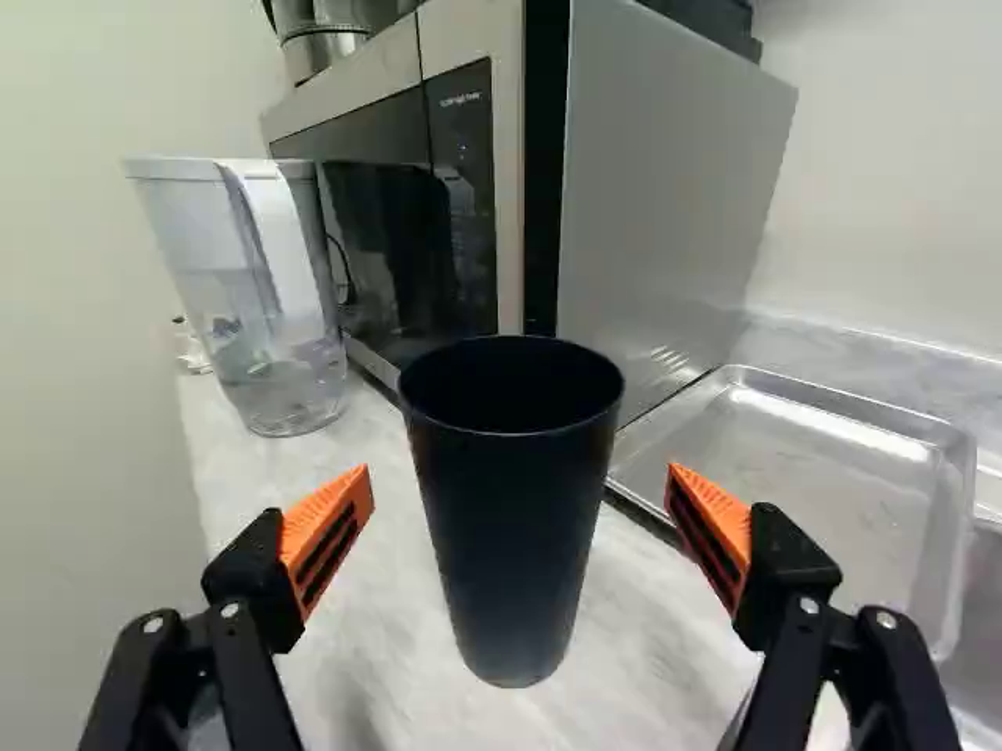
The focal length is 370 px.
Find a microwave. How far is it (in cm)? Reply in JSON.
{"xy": [658, 202], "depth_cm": 26.0}
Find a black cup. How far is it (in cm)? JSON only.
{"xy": [511, 532], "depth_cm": 13.1}
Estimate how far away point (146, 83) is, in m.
0.466
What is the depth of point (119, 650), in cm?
9.1
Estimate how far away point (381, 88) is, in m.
0.245
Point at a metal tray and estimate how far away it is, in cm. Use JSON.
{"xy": [814, 454], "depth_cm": 35.5}
